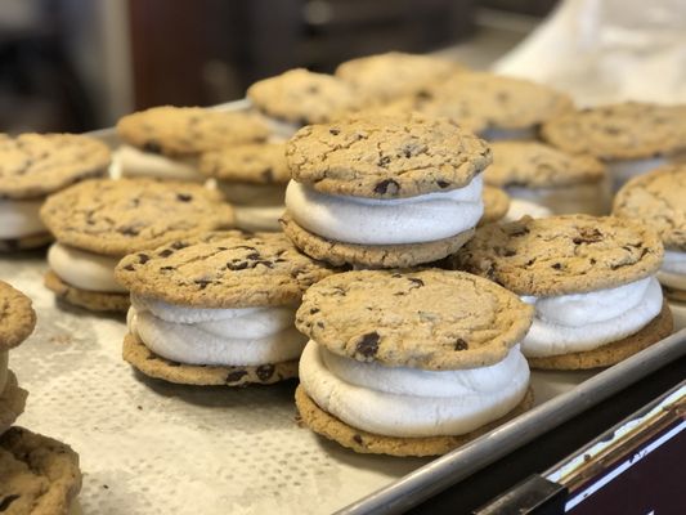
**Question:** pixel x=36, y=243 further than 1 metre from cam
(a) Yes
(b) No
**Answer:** b

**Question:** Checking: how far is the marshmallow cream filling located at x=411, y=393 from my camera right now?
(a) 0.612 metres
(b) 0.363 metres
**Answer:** a

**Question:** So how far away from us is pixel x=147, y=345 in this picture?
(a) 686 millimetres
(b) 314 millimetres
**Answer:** a

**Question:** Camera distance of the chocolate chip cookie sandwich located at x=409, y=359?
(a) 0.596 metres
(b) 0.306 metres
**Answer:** a

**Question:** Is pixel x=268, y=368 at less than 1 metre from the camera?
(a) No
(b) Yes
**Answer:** b

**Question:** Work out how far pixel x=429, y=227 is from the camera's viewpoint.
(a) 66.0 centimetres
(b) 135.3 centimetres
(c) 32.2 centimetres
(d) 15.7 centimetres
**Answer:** a

